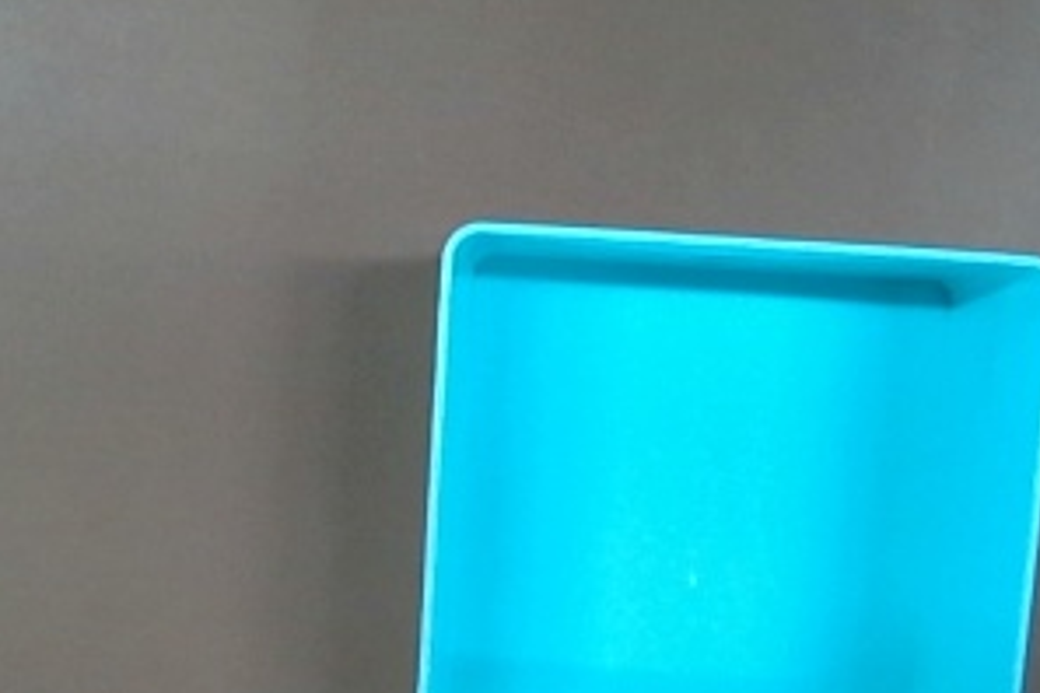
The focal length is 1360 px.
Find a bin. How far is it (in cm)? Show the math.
Location: (737, 624)
Opposite edges: (425, 610), (1026, 648)
Size in pixels = √((1026 − 425)² + (648 − 610)²) = 602 px
Real size ≈ 26.2 cm
Distance from the camera = focal length × real size / size in pixels = 1360 × 26.2 / 602 = 59.2 cm
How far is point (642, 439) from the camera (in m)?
0.631
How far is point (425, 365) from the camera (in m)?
0.631
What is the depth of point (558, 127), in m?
0.618
